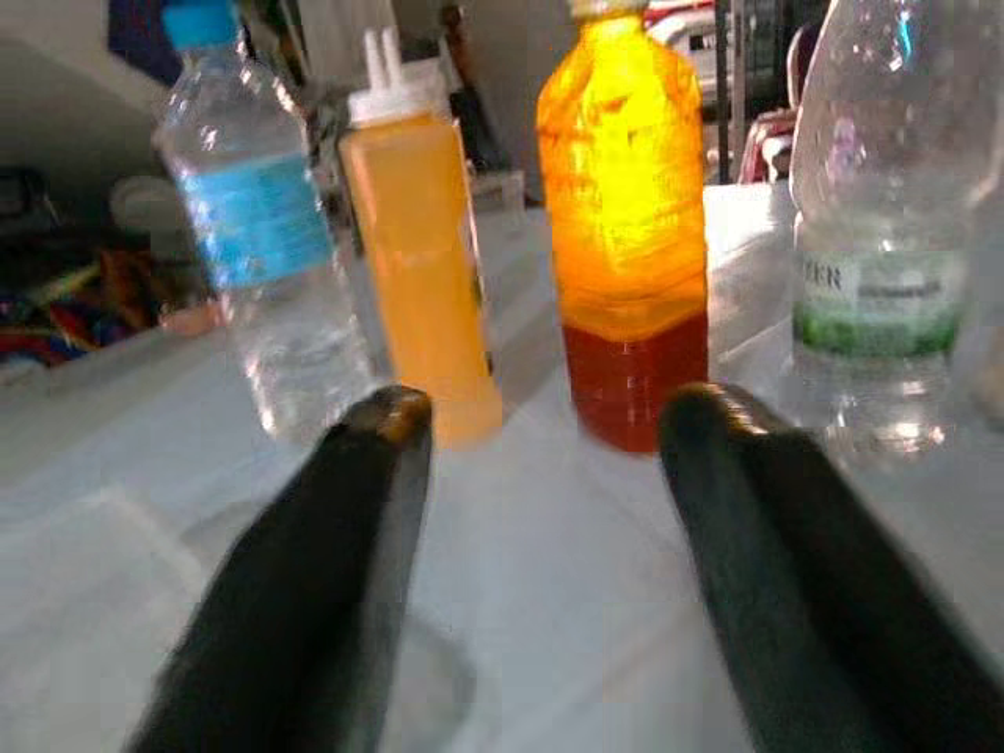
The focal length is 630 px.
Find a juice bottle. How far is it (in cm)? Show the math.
Location: (626, 220)
Opposite edges: (551, 228), (703, 223)
Size in the image = √((703 - 551)² + (228 - 223)²) = 152 px
Physical size ≈ 5.9 cm
Depth = focal length × physical size / size in the image = 630 × 5.9 / 152 = 24.5 cm
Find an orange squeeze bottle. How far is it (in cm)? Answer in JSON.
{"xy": [414, 259], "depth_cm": 27.8}
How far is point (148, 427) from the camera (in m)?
0.378
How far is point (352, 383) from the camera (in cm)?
33.8
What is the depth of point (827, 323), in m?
0.242
